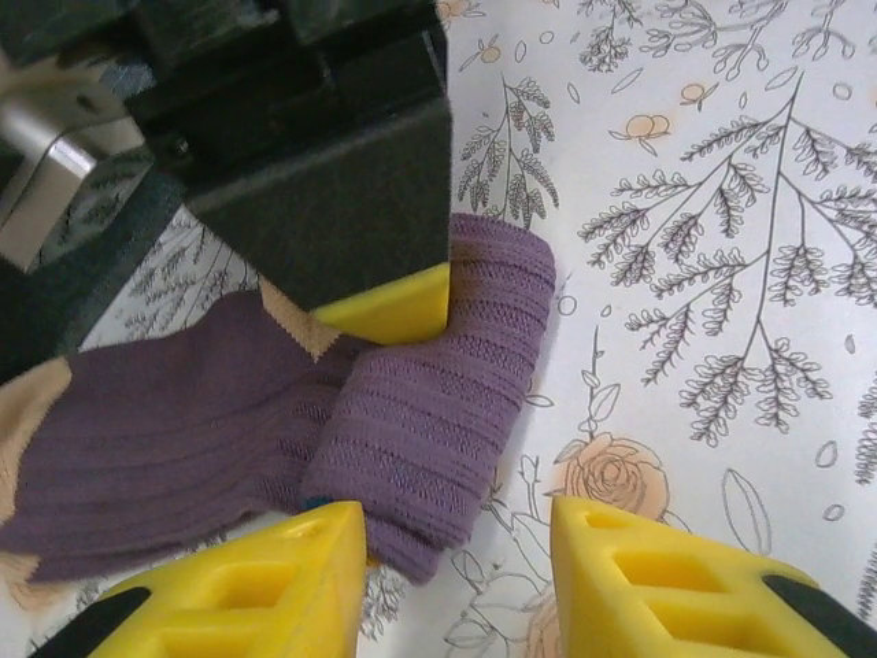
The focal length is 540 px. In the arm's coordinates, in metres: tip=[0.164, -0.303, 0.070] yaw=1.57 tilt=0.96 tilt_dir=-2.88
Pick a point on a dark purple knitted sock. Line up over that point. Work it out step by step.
Dark purple knitted sock: pixel (418, 428)
Spot straight below the gripper: (525, 547)
Offset right in the picture ≈ -0.015 m
Offset up in the picture ≈ 0.024 m
Picture right, in the arm's axes = (cos(yaw), sin(yaw)) = (cos(1.57), sin(1.57)) = (0.001, 1.000)
Picture up, in the arm's axes = (-sin(yaw), cos(yaw)) = (-1.000, 0.001)
Move = offset right × picture right + offset up × picture up = -0.015 × (0.001, 1.000) + 0.024 × (-1.000, 0.001) = (-0.024, -0.015) m
Goal = tip + move = (0.164, -0.303) + (-0.024, -0.015) = (0.140, -0.318) m
Distance to move = √((-0.024)² + (-0.015)²) = 0.028 m
Lined up before moving (within 0.02 m)? 0.028 ≥ 0.02, so no
